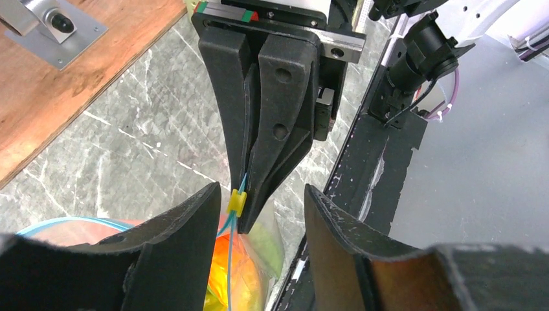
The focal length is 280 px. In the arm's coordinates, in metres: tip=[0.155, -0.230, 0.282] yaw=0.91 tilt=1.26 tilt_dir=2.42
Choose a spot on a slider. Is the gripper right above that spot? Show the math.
Slider: pixel (237, 203)
Where the gripper would land: (258, 196)
Gap right in the picture ≈ -0.012 m
Gap up in the picture ≈ -0.004 m
Picture right, in the arm's axes = (cos(yaw), sin(yaw)) = (cos(0.91), sin(0.91)) = (0.614, 0.790)
Picture up, in the arm's axes = (-sin(yaw), cos(yaw)) = (-0.790, 0.614)
Move = gap right × picture right + gap up × picture up = -0.012 × (0.614, 0.790) + (-0.004) × (-0.790, 0.614) = (-0.004, -0.012) m
Goal = tip + move = (0.155, -0.230) + (-0.004, -0.012) = (0.151, -0.242) m
Length of the move = √((-0.004)² + (-0.012)²) = 0.013 m
Lined up (within 0.02 m)? 0.013 < 0.02, so yes
